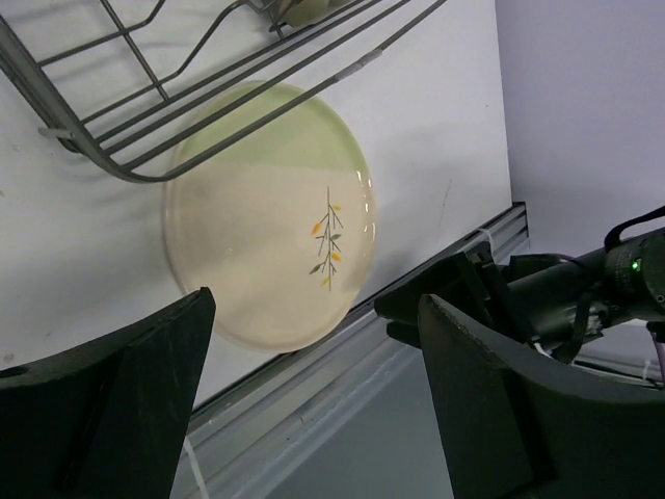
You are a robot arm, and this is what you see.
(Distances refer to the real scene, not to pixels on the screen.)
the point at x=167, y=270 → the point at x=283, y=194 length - 0.11 m.
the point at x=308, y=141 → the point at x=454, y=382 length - 0.28 m.
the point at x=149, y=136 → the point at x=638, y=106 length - 0.68 m.
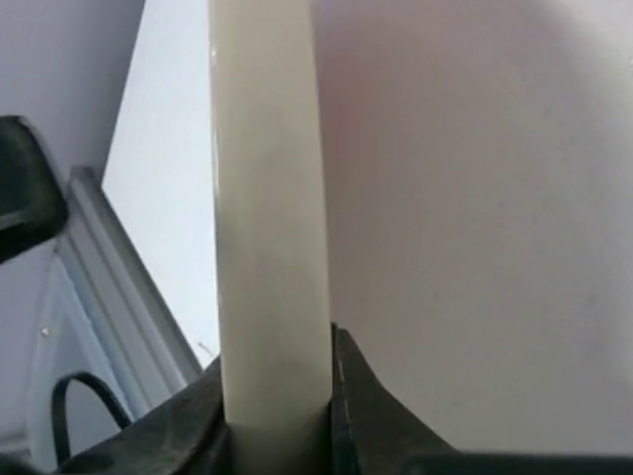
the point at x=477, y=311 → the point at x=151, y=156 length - 0.24 m.
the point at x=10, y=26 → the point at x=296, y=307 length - 0.37 m.
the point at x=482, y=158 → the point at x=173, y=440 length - 0.14 m.
